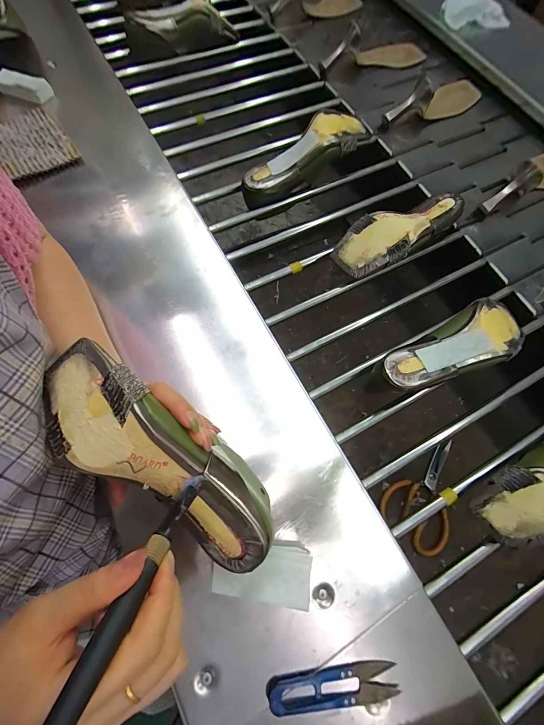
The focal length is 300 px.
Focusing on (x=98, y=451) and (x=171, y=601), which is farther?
(x=98, y=451)

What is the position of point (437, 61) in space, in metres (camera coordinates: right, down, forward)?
(0.372, -0.679, 0.678)

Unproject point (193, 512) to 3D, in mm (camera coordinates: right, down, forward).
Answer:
(-61, 117, 234)

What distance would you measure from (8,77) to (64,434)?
2.063ft

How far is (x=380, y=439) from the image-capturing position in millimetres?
578

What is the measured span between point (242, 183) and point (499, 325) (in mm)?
441

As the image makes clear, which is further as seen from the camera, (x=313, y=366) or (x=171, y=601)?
(x=313, y=366)

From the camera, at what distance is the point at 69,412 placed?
0.23m

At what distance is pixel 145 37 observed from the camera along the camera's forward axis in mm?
609

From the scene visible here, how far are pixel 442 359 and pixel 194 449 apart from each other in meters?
0.32

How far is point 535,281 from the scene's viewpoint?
0.49m

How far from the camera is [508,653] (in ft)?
1.55

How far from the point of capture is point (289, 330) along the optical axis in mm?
642

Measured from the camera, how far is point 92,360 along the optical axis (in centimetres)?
23.3

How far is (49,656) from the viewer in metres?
0.15

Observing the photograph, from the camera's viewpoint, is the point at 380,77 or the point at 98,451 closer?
the point at 98,451

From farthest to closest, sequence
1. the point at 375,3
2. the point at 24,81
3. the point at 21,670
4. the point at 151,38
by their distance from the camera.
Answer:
the point at 375,3
the point at 151,38
the point at 24,81
the point at 21,670

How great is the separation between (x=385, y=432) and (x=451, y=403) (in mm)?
157

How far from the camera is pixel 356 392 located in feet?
1.96

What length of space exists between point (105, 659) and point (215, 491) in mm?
103

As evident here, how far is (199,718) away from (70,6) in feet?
3.61

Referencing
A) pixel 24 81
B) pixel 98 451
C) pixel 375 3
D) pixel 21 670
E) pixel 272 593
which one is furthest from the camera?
pixel 375 3

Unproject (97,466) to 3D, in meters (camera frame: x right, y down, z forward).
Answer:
(-0.125, 0.075, 0.216)
